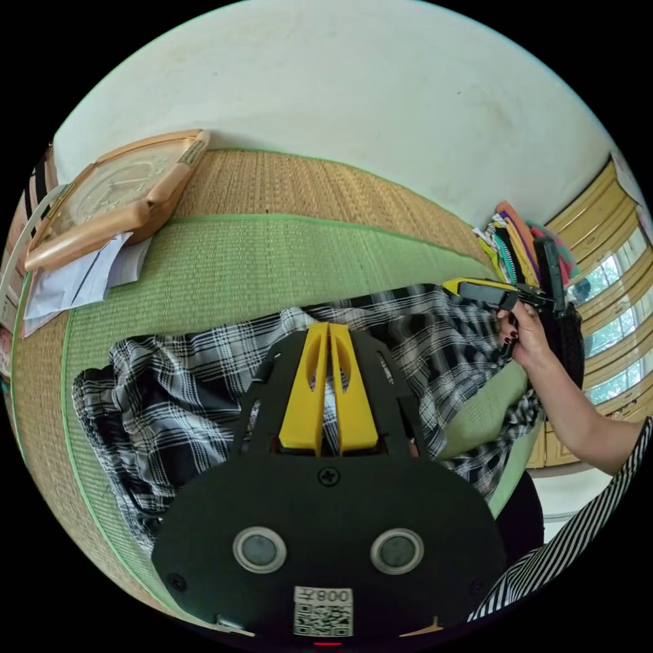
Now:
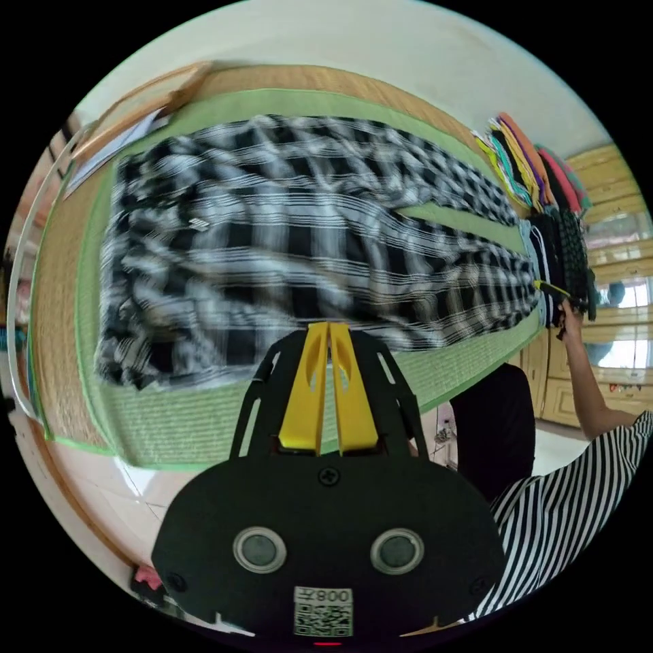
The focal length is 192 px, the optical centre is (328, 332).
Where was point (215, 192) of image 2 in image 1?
hidden
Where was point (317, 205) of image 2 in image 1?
hidden
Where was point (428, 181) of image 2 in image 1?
[471, 367]
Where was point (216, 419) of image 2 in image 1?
out of view
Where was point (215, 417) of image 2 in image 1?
out of view
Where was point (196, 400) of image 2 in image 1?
out of view
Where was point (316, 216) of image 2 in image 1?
hidden
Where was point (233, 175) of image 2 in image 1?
hidden
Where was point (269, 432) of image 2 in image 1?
on the gripper
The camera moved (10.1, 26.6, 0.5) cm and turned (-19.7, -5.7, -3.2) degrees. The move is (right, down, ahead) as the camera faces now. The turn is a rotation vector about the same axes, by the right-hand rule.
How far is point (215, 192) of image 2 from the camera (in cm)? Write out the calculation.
Match in image 1: hidden, so can't triangulate
Depth: about 17.4 cm
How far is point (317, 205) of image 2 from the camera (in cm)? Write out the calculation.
Match in image 1: hidden, so can't triangulate
Depth: about 20.5 cm
